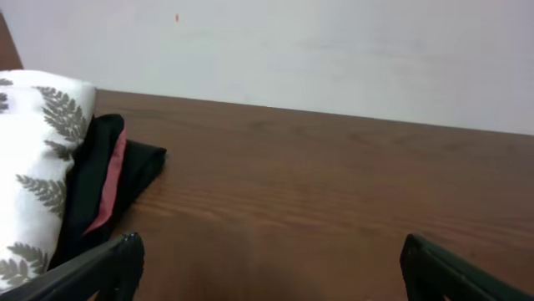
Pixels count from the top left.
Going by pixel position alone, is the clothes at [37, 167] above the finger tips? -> Yes.
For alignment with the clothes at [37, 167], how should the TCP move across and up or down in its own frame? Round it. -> 0.17 m to the left / 0.03 m down.
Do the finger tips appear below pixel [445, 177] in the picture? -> Yes.
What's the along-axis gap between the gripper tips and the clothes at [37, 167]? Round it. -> 0.11 m.
